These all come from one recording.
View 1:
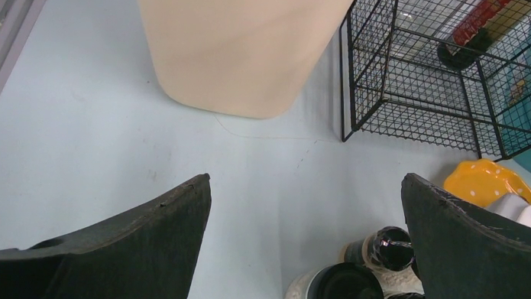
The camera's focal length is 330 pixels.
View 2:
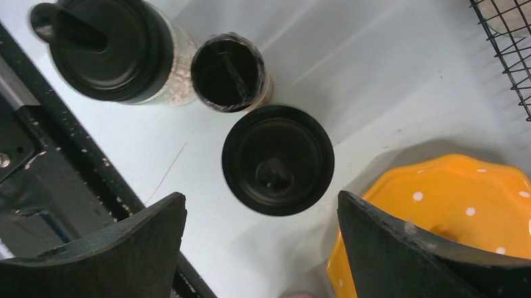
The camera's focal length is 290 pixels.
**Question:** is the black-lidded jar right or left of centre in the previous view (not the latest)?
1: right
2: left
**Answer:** 1

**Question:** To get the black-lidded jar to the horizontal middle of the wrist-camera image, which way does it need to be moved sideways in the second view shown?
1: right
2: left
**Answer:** 1

